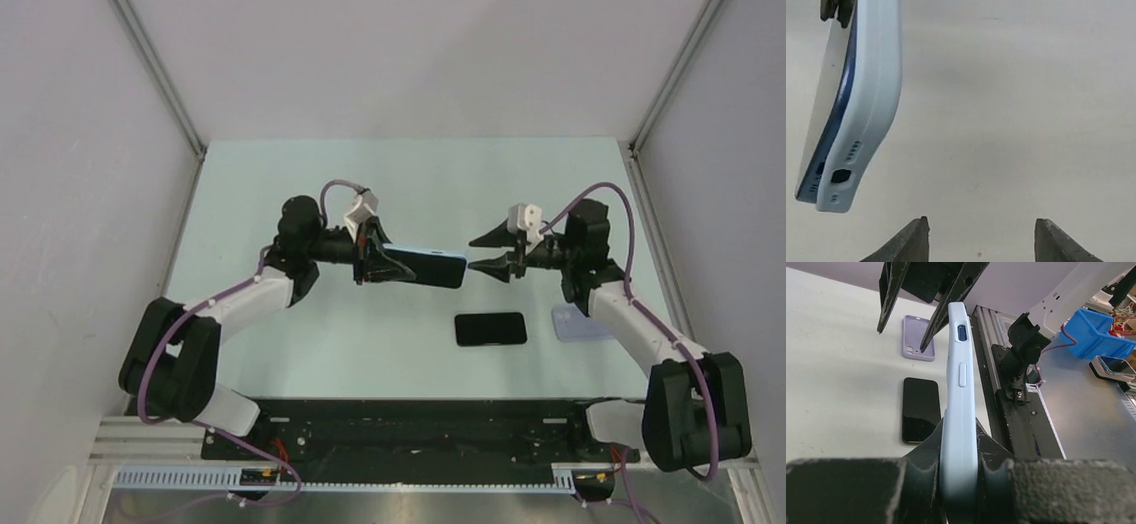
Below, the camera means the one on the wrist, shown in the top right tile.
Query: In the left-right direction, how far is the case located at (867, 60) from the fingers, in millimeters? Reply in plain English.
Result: The left-right offset of the case located at (867, 60) with respect to the end effector is 29 mm to the left.
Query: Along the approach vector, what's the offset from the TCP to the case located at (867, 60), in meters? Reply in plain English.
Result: For the fingertips to be even with the case located at (867, 60), the arm must advance 0.011 m.
